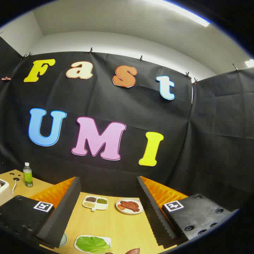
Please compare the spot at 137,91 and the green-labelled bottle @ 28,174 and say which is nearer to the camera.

the green-labelled bottle @ 28,174

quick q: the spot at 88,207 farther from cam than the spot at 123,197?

nope

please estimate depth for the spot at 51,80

~733 mm

